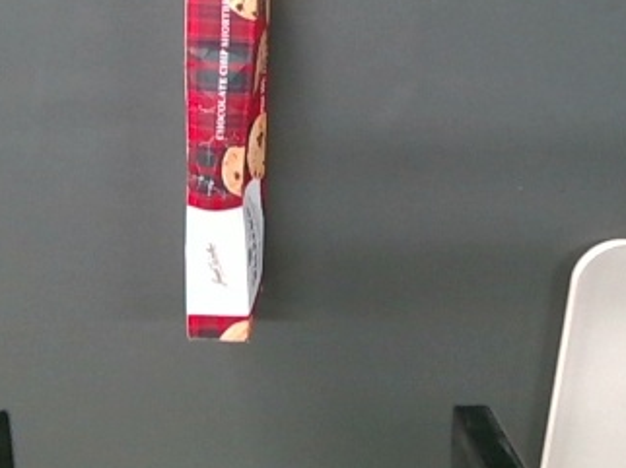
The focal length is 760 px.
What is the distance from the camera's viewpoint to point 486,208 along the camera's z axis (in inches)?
21.70

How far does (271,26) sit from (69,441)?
365 millimetres

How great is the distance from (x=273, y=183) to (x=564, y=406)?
0.923ft

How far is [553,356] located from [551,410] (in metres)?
0.04

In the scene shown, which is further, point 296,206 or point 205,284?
point 296,206

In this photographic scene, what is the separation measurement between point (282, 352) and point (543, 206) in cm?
22.2

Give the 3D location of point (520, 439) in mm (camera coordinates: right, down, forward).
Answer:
(162, 161, 614)

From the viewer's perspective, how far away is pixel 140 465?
0.62 m

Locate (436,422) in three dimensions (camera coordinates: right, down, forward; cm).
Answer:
(9.6, 14.7, 60.9)

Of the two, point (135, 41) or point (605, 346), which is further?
point (605, 346)

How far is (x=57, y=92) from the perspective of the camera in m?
0.51

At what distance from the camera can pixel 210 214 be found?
454 millimetres

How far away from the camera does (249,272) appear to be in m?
0.47

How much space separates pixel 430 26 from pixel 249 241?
0.19m

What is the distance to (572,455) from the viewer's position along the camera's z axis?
609 millimetres

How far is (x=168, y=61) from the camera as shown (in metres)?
0.51

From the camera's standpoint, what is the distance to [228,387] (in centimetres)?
59.7

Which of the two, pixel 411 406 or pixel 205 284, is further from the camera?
pixel 411 406

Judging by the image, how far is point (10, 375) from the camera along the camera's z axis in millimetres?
587

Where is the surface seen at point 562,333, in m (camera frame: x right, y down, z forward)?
(0.184, 0.072, 0.572)

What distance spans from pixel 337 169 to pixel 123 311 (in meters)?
0.19
